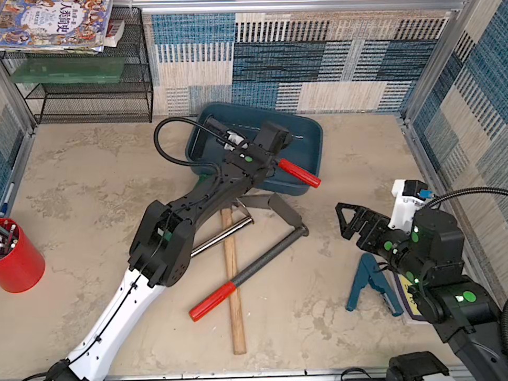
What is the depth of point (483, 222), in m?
0.97
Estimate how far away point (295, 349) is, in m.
0.82
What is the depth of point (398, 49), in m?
1.09
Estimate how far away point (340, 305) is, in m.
0.88
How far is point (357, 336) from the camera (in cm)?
83.7
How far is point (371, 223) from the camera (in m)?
0.68
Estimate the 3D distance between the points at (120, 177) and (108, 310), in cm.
47.9
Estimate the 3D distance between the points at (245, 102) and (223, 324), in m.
0.66
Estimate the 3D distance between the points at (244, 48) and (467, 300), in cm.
77.9
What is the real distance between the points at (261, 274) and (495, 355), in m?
0.48
